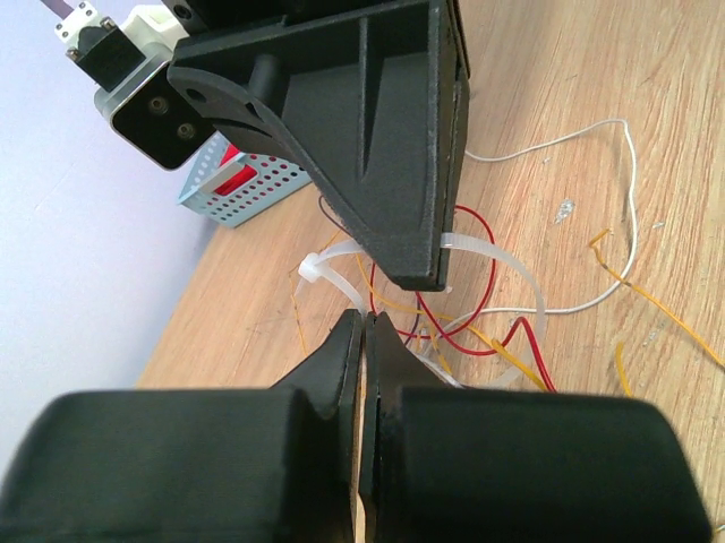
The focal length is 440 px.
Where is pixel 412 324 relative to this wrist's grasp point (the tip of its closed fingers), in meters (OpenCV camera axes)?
(0.040, 0.017, 0.148)

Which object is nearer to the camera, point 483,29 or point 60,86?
point 483,29

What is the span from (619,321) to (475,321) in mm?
78

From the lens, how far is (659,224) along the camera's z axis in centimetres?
21.8

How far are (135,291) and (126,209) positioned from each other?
11.6 cm

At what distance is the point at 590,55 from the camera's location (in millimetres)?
308

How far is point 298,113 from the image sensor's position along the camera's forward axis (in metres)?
0.141

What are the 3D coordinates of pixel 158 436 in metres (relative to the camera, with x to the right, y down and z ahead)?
(-0.015, 0.012, 0.032)

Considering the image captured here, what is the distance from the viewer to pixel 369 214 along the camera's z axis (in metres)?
0.121

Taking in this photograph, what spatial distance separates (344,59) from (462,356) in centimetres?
17.9

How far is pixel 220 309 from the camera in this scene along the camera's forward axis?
0.524 m

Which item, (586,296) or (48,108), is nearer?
(586,296)

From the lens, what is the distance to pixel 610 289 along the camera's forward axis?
0.219 m

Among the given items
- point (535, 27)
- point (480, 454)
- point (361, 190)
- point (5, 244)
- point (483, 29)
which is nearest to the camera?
point (480, 454)

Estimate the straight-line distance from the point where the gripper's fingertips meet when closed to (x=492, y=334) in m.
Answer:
0.131

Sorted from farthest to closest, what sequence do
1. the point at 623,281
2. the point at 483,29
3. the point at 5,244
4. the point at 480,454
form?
the point at 5,244, the point at 483,29, the point at 623,281, the point at 480,454

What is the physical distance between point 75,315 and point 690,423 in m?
0.646

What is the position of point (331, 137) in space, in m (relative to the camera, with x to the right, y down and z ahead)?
(-0.010, -0.041, 0.133)

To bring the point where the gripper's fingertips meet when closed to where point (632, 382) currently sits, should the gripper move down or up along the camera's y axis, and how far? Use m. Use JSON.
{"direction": "down", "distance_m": 0.030}

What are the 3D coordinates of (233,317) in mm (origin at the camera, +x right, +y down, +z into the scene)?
(-142, 50, 488)

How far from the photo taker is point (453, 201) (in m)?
0.129

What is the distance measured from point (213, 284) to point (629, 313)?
486mm

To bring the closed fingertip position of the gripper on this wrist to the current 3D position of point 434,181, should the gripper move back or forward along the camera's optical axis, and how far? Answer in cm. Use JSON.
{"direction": "back", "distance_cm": 3.4}

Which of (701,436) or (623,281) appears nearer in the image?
(701,436)

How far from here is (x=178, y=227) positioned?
67.7 centimetres

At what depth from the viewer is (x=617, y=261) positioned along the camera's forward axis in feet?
0.734

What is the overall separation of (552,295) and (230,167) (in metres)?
0.382
